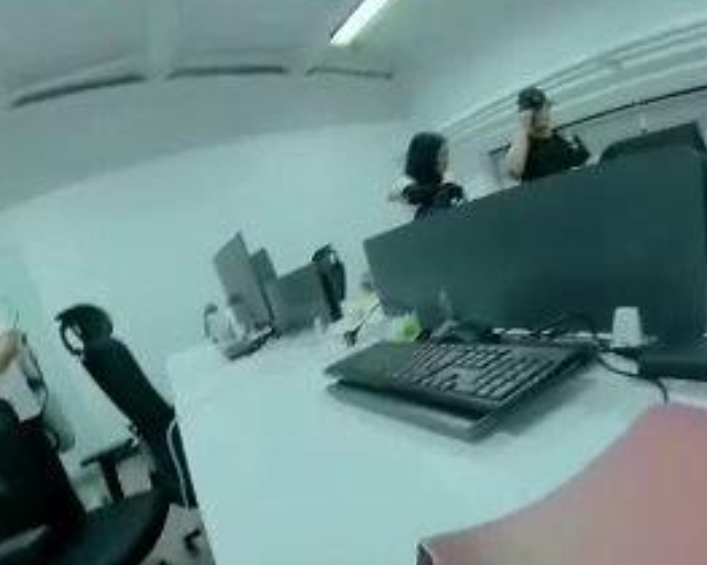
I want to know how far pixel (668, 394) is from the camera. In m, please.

~0.339 meters

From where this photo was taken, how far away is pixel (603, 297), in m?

~0.525 meters

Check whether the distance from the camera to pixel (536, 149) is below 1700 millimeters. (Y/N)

N

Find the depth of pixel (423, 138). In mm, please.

~2132 millimeters

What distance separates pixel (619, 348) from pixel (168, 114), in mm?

~4442 millimeters

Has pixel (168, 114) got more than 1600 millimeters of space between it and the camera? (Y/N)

Y

